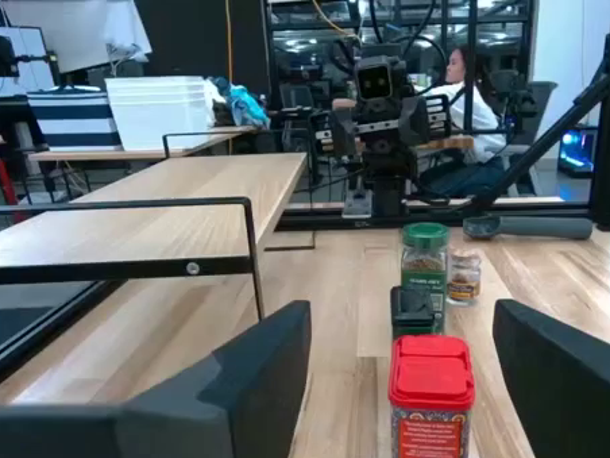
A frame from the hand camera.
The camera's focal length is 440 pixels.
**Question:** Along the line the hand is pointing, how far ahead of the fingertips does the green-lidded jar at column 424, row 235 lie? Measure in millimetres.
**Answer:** 287 mm

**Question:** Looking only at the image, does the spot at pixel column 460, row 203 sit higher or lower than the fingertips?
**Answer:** higher

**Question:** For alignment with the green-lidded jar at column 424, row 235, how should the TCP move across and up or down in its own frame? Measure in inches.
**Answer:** right: 1.6 in and down: 2.9 in

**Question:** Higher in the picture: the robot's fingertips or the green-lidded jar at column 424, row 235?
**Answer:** the green-lidded jar at column 424, row 235

